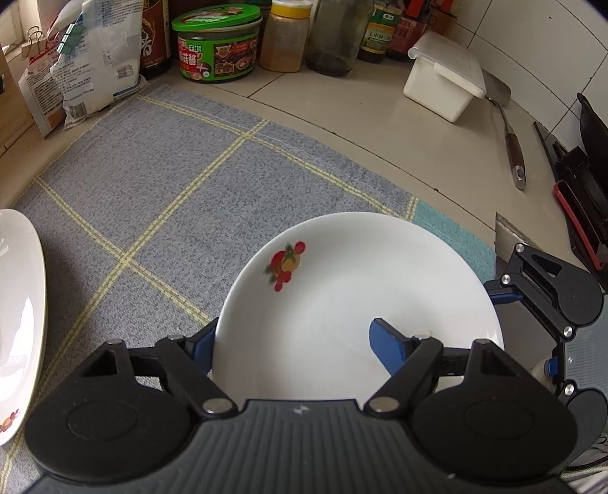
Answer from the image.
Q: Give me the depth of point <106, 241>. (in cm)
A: 16.6cm, roughly.
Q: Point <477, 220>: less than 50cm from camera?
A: yes
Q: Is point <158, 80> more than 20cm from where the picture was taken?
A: yes
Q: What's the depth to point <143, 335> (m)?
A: It's roughly 0.145m from the lens.
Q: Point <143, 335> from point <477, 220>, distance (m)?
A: They're about 0.301m apart.
